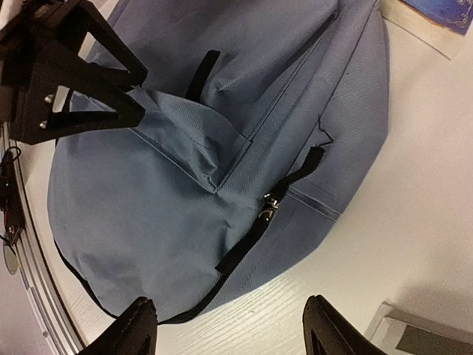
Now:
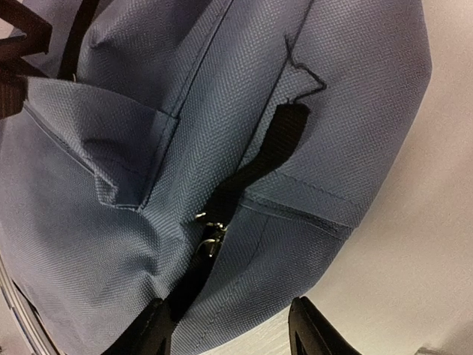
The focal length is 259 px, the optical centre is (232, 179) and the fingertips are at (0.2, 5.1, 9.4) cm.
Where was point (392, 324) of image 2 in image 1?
[363, 282]
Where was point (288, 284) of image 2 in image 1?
[302, 246]
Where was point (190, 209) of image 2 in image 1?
[257, 190]
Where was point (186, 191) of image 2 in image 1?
[257, 181]
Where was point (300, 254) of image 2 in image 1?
[311, 227]
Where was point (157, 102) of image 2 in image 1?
[240, 130]
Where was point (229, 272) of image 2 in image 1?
[271, 234]
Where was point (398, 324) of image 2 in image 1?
[367, 282]
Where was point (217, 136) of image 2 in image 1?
[277, 155]
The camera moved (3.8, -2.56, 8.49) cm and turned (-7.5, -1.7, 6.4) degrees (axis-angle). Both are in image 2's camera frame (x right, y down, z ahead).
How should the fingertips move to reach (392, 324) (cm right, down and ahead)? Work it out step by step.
Same point in image 1: (363, 282)
Lens distortion: too large to triangulate
Estimated depth ≈ 9.7 cm
Right of the camera ≈ 7.9 cm
Down from the camera ≈ 7.2 cm
From the fingertips = (right, down, depth) − fingertips = (7.9, 7.2, 9.7) − (0.2, 5.1, 9.4) = (7.7, 2.1, 0.3) cm
Between the fingers? no
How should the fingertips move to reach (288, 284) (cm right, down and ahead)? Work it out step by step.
Same point in image 1: (302, 246)
Lens distortion: small
Without the rotation = (302, 246) rotated by (7.5, 1.7, -6.4) degrees = (314, 203)
Shift in y = 203 − 284 = -81 px
Pixels from centre = 203 − 179 = 24 px
Depth = (focal length × move down − pixels from centre × move ahead) ÷ shift = (259 × (-2.56) − 24 × 8.49) ÷ (-81) = (-663.04 − 203.76) ÷ (-81) = -866.8 ÷ (-81) = 10.7 cm
Right of the camera ≈ 2.5 cm
Down from the camera ≈ 4.7 cm
From the fingertips = (right, down, depth) − fingertips = (2.5, 4.7, 10.7) − (0.2, 5.1, 9.4) = (2.3, -0.4, 1.3) cm
Between the fingers? maybe
